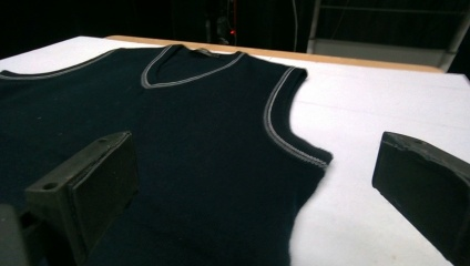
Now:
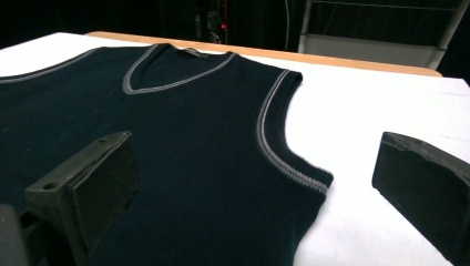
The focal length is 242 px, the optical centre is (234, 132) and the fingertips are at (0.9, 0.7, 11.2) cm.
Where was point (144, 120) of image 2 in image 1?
[161, 109]
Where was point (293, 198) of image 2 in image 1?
[296, 172]
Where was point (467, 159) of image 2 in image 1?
[464, 150]
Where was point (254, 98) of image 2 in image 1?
[261, 91]
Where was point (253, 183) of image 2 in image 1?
[259, 160]
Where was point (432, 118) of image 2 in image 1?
[431, 108]
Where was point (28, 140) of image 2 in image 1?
[59, 125]
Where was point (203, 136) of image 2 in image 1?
[214, 123]
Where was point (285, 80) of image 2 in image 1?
[290, 76]
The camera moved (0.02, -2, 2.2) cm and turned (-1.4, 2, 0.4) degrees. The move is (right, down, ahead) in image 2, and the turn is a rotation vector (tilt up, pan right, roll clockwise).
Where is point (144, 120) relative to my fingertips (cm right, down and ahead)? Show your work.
Same point in image 1: (161, 109)
Lens distortion: small
Without the rotation = (161, 109) rotated by (1.4, -2, -0.4) degrees = (151, 103)
Parallax in y = 103 - 120 = -17 px
Pixels from centre = 103 - 132 = -29 px
Depth = (focal length * move down - pixels from centre * move ahead) / parallax = (242 * (-2) - (-29) * 2.2) / (-17) = (-484 - (-63.8)) / (-17) = -420.2 / (-17) = 24.7 cm
Right of the camera = (x - centre x) * depth / focal length = (144 - 234) * 24.7 / 242 = -9.2 cm
Down from the camera = (y - centre y) * depth / focal length = (120 - 132) * 24.7 / 242 = -1.2 cm
From the fingertips = (right, down, depth) - fingertips = (-9.2, -1.2, 24.7) - (0.9, 0.7, 11.2) = (-10.1, -1.9, 13.5) cm
Between the fingers? no
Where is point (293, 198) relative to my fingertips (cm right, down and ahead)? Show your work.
Same point in image 1: (296, 172)
Lens distortion: small
Without the rotation = (296, 172) rotated by (1.4, -2, -0.4) degrees = (287, 165)
Parallax in y = 165 - 198 = -33 px
Pixels from centre = 165 - 132 = 33 px
Depth = (focal length * move down - pixels from centre * move ahead) / parallax = (242 * (-2) - 33 * 2.2) / (-33) = (-484 - 72.6) / (-33) = -556.6 / (-33) = 16.9 cm
Right of the camera = (x - centre x) * depth / focal length = (293 - 234) * 16.9 / 242 = 4.1 cm
Down from the camera = (y - centre y) * depth / focal length = (198 - 132) * 16.9 / 242 = 4.6 cm
From the fingertips = (right, down, depth) - fingertips = (4.1, 4.6, 16.9) - (0.9, 0.7, 11.2) = (3.2, 3.9, 5.7) cm
Between the fingers? no
